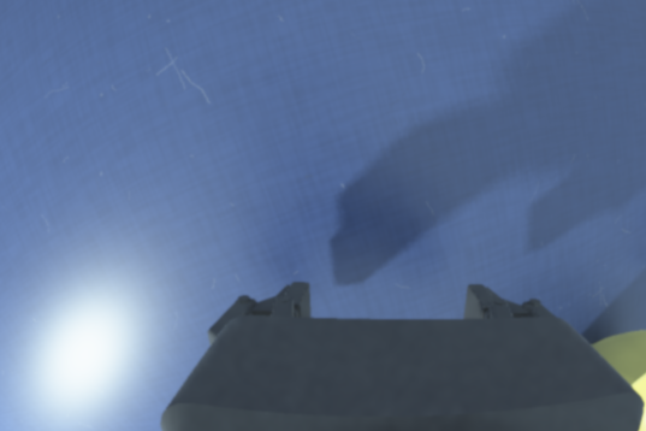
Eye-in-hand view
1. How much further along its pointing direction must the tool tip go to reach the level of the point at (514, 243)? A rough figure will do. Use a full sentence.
Counting only the direction the gripper points, the point at (514, 243) is ahead of the jaw tips by 4 cm.
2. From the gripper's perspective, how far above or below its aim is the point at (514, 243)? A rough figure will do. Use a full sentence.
In the end effector frame, the vertical misalignment between the approach axis and the point at (514, 243) is 2 cm up.
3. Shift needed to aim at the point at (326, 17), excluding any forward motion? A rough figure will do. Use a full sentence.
Pointing the fingers straight at the point at (326, 17) calls for a shift of 2 cm left and 12 cm up.
